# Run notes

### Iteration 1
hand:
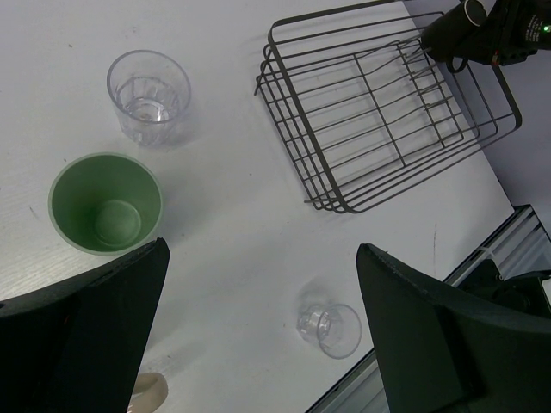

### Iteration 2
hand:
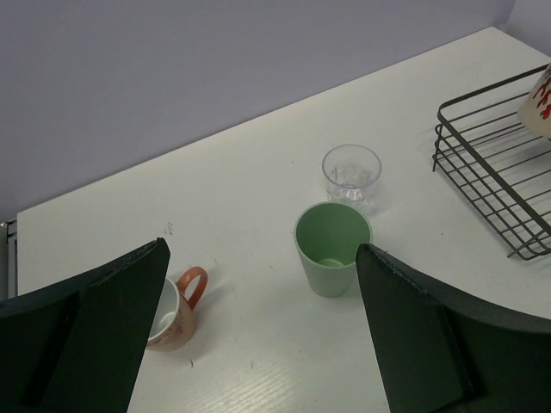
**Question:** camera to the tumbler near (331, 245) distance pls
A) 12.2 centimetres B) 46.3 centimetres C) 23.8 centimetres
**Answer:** B) 46.3 centimetres

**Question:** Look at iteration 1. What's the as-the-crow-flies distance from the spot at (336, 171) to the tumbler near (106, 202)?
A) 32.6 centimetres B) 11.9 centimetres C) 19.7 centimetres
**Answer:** A) 32.6 centimetres

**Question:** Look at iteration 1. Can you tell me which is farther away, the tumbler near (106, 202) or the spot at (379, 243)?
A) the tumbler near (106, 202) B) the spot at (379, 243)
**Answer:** B) the spot at (379, 243)

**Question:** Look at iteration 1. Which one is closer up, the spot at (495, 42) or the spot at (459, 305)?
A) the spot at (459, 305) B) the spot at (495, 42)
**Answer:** A) the spot at (459, 305)

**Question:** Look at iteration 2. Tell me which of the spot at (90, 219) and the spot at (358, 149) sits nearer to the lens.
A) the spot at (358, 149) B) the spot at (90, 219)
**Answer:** A) the spot at (358, 149)

